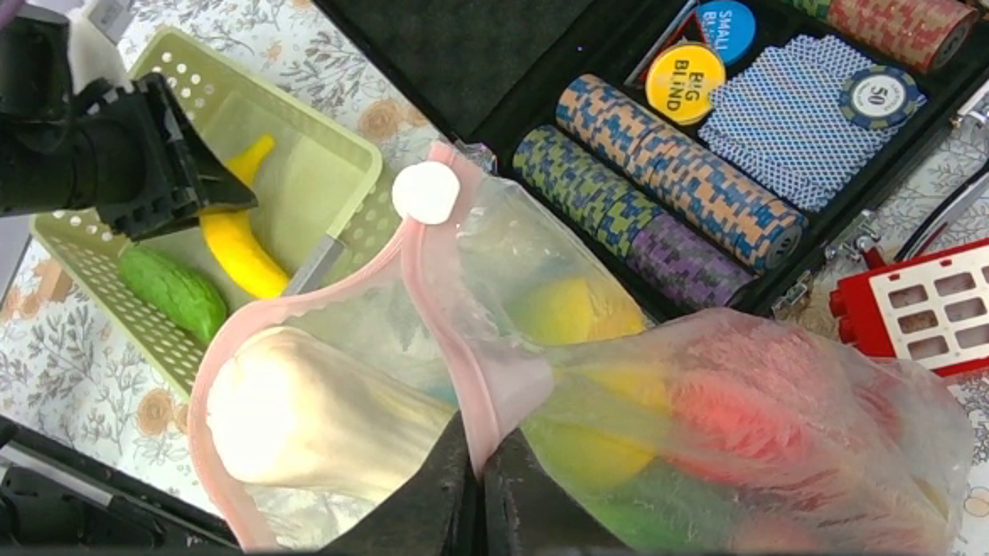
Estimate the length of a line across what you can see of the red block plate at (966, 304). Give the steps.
Actual span ~ 6.2 cm
Edges: (945, 252), (977, 371)
Span in the image = sqrt((977 - 945)**2 + (371 - 252)**2) = 123 px
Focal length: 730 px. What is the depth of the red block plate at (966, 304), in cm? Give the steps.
Distance = focal length * actual span / span in the image = 730 * 6.2 / 123 = 36.8 cm
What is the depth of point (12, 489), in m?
0.632
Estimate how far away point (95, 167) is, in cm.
44.9
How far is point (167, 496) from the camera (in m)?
0.573
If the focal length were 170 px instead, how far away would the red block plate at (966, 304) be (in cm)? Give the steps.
Distance = focal length * actual span / span in the image = 170 * 6.2 / 123 = 8.6 cm
